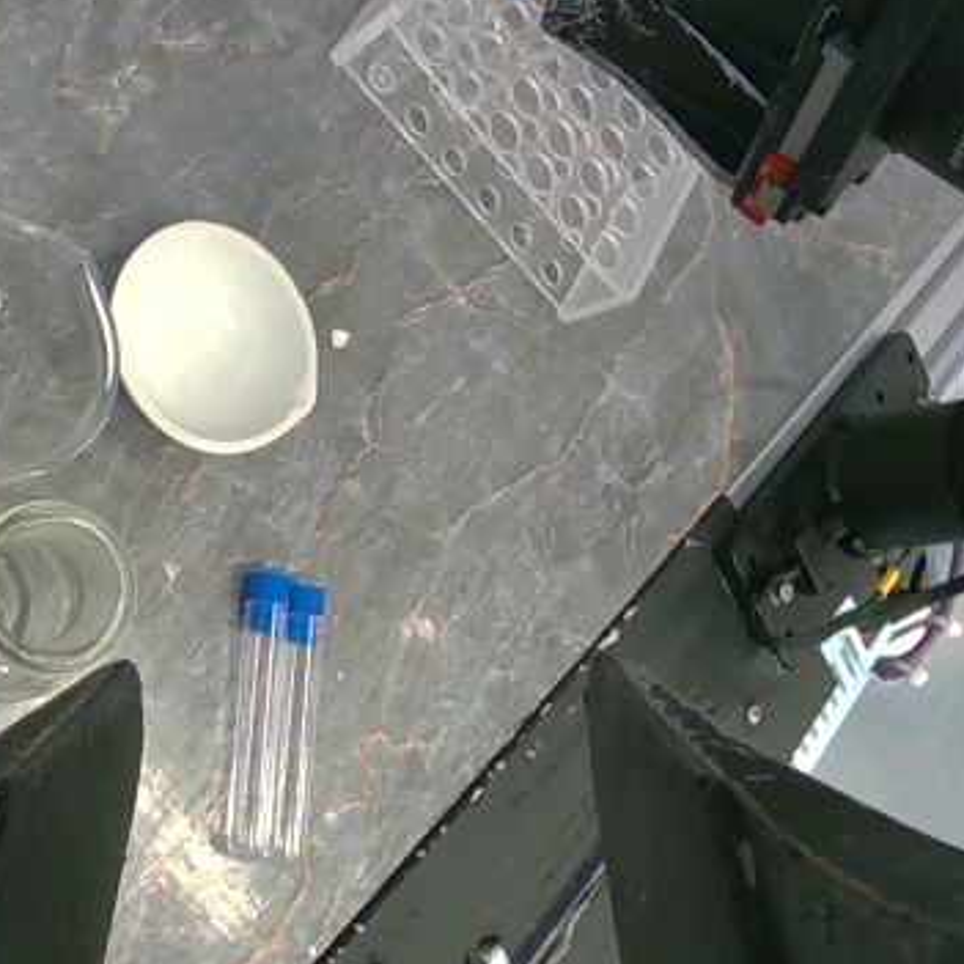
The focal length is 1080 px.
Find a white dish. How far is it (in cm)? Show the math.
Position in the image: (215, 336)
Endpoints: (214, 223), (214, 451)
Size in the image = 451 - 223 = 228 px
True size ≈ 6.6 cm
Distance = focal length · true size / size in the image = 1080 · 6.6 / 228 = 31.3 cm
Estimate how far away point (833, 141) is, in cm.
24.7
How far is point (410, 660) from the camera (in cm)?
36.1
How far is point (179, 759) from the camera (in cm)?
31.0
